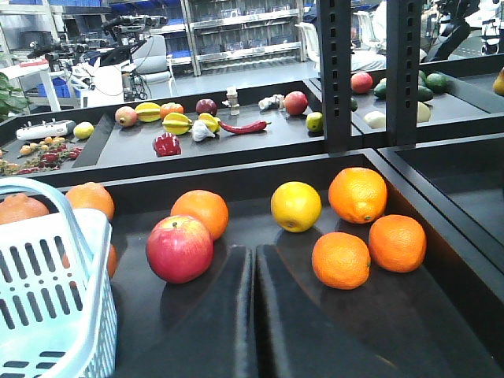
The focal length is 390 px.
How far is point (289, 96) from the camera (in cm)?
129.2
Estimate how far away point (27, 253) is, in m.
0.470
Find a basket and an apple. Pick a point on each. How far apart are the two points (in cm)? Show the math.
Basket: pixel (58, 318), depth ≈ 50.3 cm
Apple: pixel (179, 248), depth ≈ 52.9 cm
Gap across the image ≈ 16.9 cm
Depth gap = 52.9 - 50.3 = 2.6 cm
Straight-line distance = √(gap across the image² + depth gap²) = √(16.9² + 2.6²) = 17.1 cm
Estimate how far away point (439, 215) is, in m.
0.522
